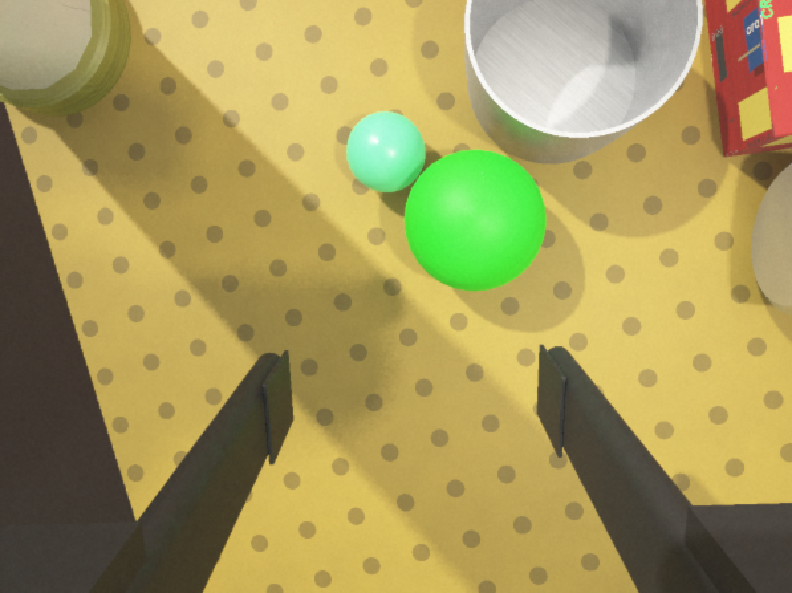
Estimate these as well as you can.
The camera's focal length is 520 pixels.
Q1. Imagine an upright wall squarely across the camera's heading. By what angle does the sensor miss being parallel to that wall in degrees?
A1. 82

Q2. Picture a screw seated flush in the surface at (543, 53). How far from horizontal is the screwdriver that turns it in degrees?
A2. 90

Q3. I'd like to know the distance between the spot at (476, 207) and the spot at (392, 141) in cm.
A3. 5.9

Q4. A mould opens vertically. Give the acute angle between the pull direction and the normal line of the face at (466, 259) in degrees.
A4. 35

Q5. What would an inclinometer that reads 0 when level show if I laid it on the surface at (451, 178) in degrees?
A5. 36

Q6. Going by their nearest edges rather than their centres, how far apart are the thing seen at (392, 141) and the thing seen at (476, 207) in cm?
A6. 0.6

